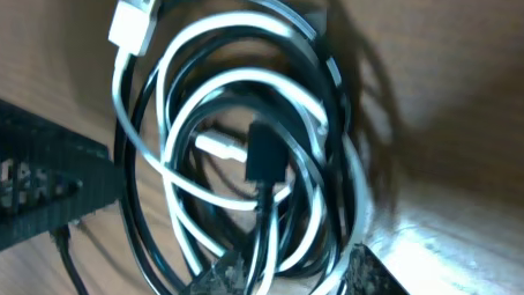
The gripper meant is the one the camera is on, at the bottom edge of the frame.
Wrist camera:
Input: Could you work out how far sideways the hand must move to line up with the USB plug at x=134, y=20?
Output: Approximately 6.2 cm left.
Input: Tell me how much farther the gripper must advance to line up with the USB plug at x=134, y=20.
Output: 8.8 cm or so.
